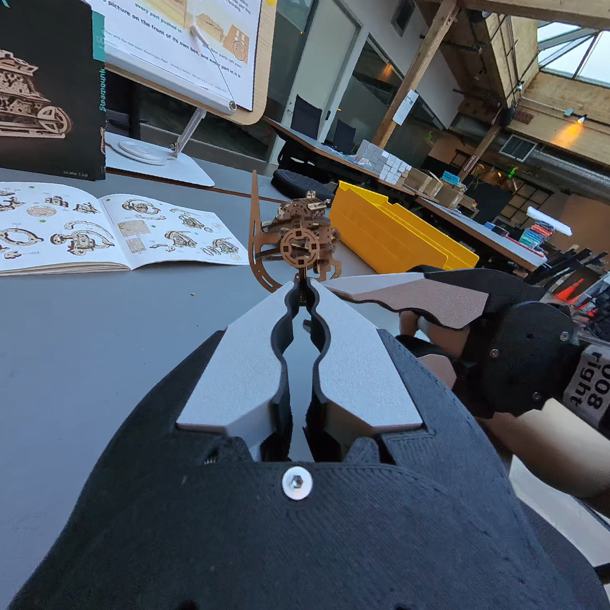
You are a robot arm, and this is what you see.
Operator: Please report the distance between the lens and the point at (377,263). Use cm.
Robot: 51.4cm.
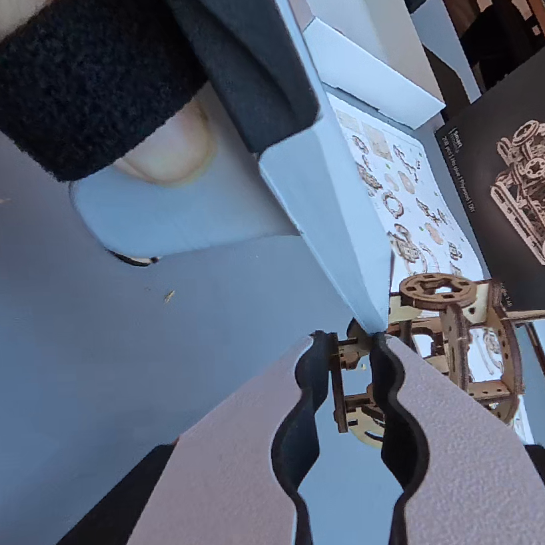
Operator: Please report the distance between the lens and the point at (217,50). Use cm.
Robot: 9.6cm.
